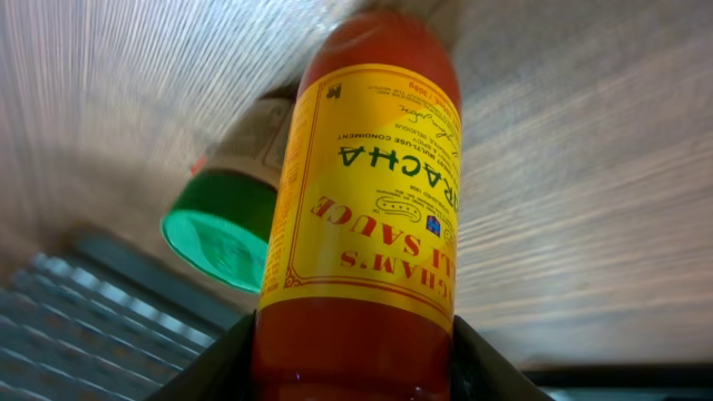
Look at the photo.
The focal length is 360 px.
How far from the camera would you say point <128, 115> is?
24.5 cm

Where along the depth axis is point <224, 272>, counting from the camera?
17.9 cm

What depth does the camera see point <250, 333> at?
8.0 cm

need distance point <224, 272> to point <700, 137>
21.8 cm

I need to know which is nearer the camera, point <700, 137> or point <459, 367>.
Point <459, 367>

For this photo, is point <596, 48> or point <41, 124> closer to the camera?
Point <596, 48>

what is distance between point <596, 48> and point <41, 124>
37.2 cm

